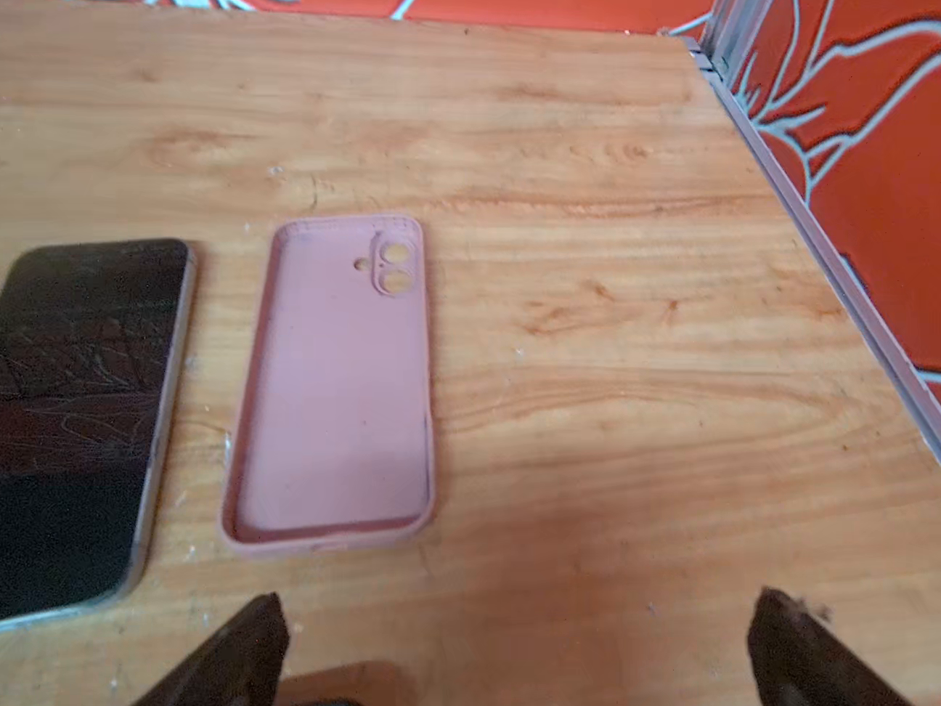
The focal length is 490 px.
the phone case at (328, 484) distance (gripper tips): 111 mm
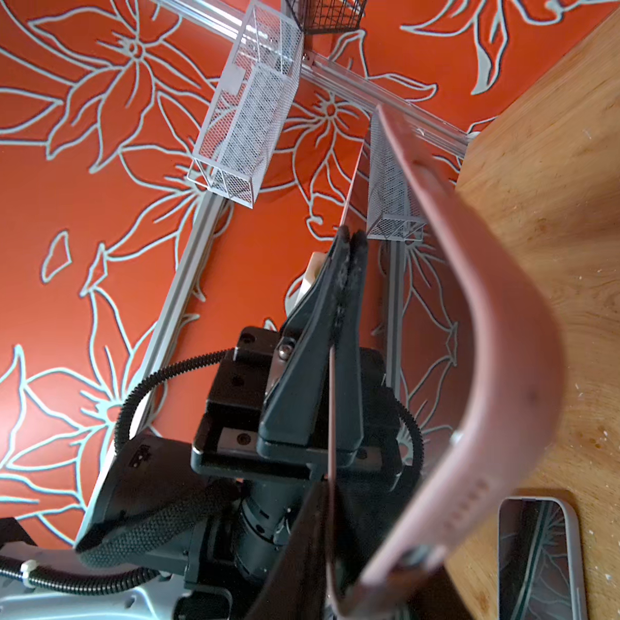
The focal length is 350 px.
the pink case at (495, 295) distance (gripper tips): 75 mm
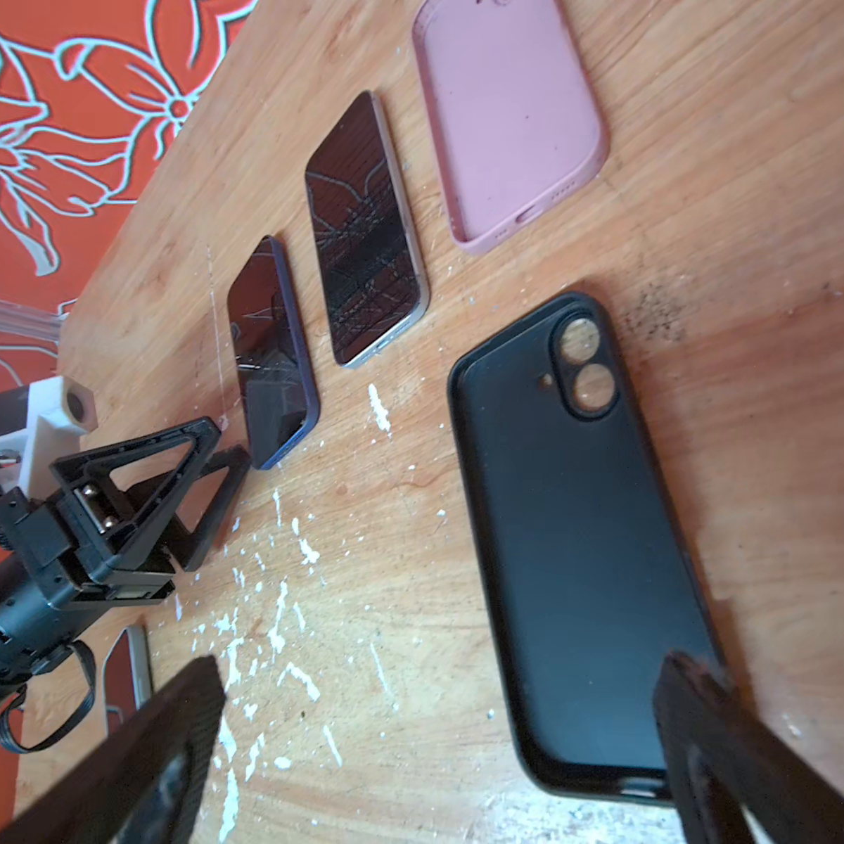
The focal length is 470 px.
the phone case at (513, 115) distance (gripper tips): 210 mm
